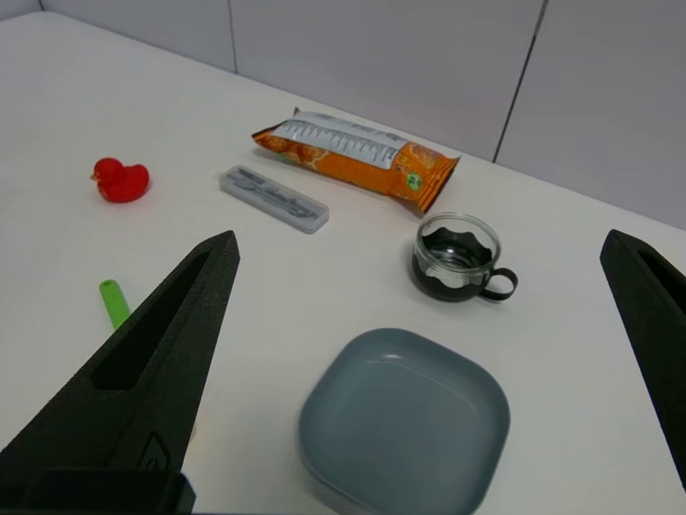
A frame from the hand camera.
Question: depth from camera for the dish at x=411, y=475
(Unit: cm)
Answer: 31.7 cm, roughly.

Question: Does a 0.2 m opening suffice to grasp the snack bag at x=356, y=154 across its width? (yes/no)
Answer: Yes

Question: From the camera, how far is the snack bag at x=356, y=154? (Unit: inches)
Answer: Depth: 20.1 in.

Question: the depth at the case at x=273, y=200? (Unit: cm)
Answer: I'd estimate 49.1 cm.

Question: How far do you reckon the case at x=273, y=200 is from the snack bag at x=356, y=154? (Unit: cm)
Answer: Just about 10.2 cm.

